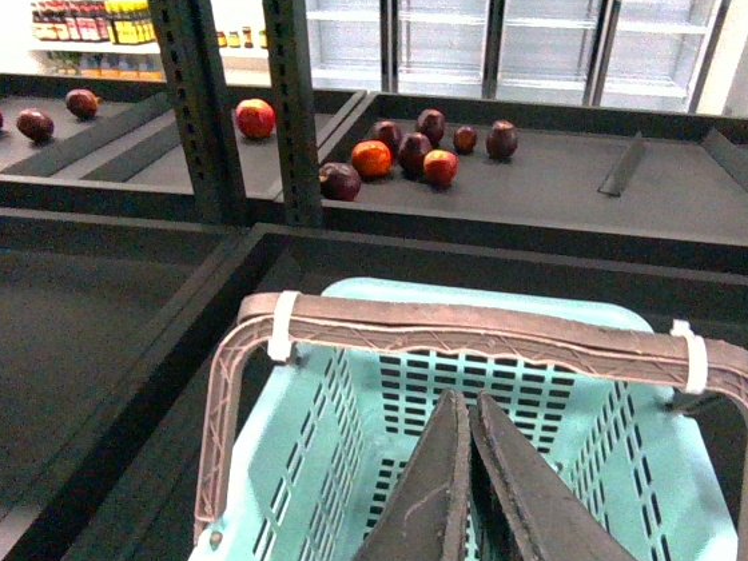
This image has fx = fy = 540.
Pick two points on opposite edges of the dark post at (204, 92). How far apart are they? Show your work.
Physical span ~ 7.7 cm
Edge pixels: (171, 99), (224, 89)
Span in the image = sqrt((224 - 171)**2 + (99 - 89)**2) = 54 px
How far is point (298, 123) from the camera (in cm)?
73.6
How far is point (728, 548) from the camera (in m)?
0.27
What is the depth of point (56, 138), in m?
1.34
